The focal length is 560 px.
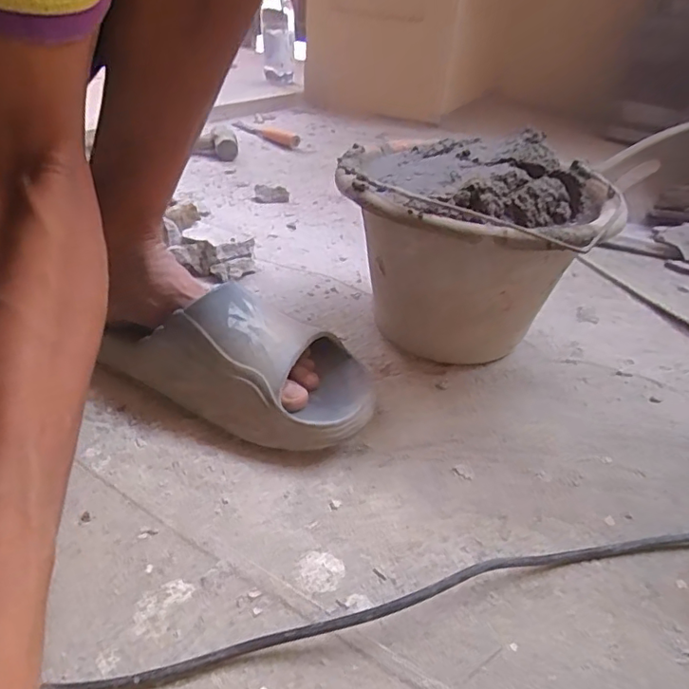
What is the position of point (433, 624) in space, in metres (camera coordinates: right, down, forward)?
(0.052, 0.163, 0.328)

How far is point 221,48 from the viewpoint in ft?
1.136

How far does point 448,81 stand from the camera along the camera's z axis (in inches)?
50.29

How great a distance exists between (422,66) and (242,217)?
70.7cm

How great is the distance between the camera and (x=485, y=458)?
1.462 ft

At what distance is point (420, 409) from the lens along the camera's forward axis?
49.0 centimetres

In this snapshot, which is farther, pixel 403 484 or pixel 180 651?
pixel 403 484

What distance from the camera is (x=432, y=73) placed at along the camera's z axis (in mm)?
1255

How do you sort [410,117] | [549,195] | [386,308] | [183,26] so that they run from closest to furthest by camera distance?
1. [183,26]
2. [549,195]
3. [386,308]
4. [410,117]

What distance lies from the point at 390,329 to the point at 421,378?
6.0cm

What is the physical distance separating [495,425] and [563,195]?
0.661 feet

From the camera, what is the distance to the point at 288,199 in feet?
2.860

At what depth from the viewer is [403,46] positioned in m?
1.284

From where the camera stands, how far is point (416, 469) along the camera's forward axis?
431 mm

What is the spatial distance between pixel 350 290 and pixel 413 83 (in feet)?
2.811

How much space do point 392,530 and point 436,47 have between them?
45.47 inches

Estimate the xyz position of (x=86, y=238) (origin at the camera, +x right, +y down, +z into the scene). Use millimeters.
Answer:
(-123, -51, 270)

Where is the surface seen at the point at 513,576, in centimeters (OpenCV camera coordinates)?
(10.7, 14.7, 35.7)

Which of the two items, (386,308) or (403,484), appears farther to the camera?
(386,308)

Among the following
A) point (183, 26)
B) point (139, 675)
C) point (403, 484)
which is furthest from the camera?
point (403, 484)

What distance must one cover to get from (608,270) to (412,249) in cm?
40.5

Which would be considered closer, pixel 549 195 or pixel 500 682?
pixel 500 682

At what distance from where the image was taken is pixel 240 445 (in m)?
0.432
